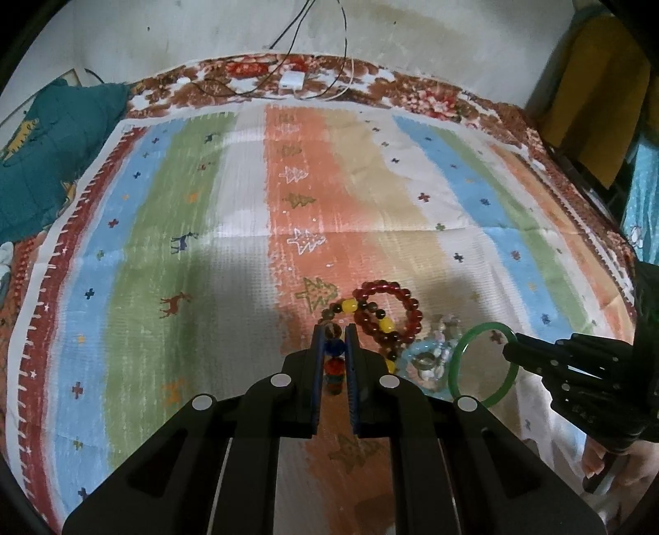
(1) need distance the spot at (188, 281) to the spot at (258, 74)
Report lengths in cm.
Solution: 71.9
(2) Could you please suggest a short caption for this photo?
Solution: Gripper reaching toward beaded bracelets
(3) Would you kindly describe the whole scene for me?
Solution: A black two-jawed gripper reaches over a multicoloured striped cloth with small printed figures, holding or nearly touching a string of dark, red and yellow beads. Other bracelets and a green bangle lie close by, and a second black gripper with a hand behind it comes in from the right. A teal cushion, a floral fabric and a pale wall can be seen around the edges.
(4) The striped cloth located at (247, 247): how much farther than the spot at (290, 410), in cm?
Solution: 19.5
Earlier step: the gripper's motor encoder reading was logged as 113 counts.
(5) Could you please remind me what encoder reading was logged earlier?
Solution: The logged encoder reading was 113 counts.
(6) The spot at (258, 74) is less than 140 centimetres from camera, true? Reply YES or NO.
Solution: YES
(7) Measure how far the spot at (198, 204) and the striped cloth located at (247, 247) are from each other. Report lengths in cm.
Solution: 10.5
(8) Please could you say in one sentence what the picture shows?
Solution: It shows black grippers around a small group of beaded bracelets and a green bangle on a striped, patterned cloth.
